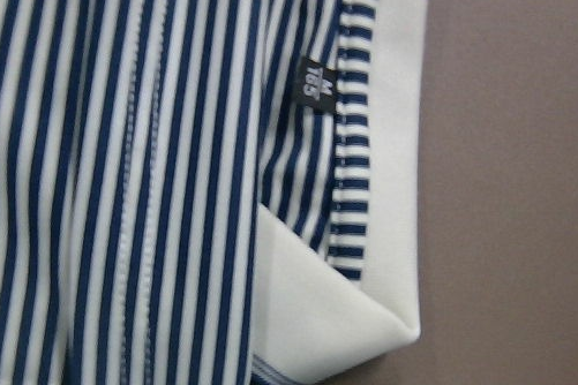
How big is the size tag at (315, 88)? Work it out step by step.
Physical size ~ 1.4 cm
Edge pixels: (313, 108), (319, 64)
Size in the image = sqrt((319 - 313)**2 + (108 - 64)**2) = 44 px
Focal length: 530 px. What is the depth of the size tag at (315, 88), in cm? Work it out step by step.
Depth = focal length * physical size / size in the image = 530 * 1.4 / 44 = 16.9 cm
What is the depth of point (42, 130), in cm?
13.9
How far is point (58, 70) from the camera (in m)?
0.141
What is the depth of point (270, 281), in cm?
14.9
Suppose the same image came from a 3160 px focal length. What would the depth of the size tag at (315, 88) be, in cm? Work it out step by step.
Depth = focal length * physical size / size in the image = 3160 * 1.4 / 44 = 100.5 cm
